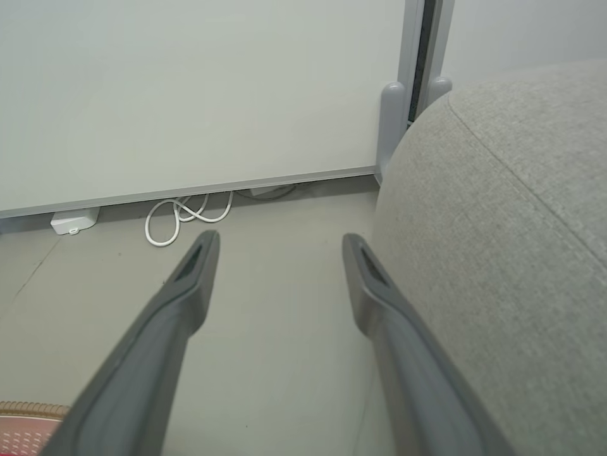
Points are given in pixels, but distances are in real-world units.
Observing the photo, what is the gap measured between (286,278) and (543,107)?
1.404 feet

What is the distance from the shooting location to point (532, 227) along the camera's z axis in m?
0.146

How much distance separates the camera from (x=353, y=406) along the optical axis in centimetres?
39.1

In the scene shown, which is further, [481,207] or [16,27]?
[16,27]

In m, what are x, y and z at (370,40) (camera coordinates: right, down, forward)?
(0.105, -0.292, 0.483)

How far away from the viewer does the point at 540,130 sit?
176mm

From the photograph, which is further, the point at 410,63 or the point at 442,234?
the point at 410,63

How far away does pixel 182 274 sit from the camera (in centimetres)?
8.6

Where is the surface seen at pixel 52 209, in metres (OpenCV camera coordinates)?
(-0.559, -0.040, 0.642)

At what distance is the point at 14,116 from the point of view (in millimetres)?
501

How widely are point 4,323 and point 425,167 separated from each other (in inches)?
28.41

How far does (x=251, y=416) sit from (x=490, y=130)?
40.1 centimetres

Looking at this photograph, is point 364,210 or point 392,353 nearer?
point 392,353

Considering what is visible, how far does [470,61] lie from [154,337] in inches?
24.58

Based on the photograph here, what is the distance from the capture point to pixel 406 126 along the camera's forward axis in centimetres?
59.6

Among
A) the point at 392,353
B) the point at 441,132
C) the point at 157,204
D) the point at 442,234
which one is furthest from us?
the point at 157,204

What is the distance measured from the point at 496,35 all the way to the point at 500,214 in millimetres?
491

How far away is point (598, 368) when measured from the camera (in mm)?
106

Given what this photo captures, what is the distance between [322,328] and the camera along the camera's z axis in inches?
18.60

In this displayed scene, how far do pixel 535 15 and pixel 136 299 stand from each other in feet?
2.638

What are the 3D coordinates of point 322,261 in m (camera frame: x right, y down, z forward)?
(0.033, 0.062, 0.567)

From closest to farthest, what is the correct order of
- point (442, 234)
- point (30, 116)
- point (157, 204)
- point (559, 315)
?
1. point (559, 315)
2. point (442, 234)
3. point (30, 116)
4. point (157, 204)

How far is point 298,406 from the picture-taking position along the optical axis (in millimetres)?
394
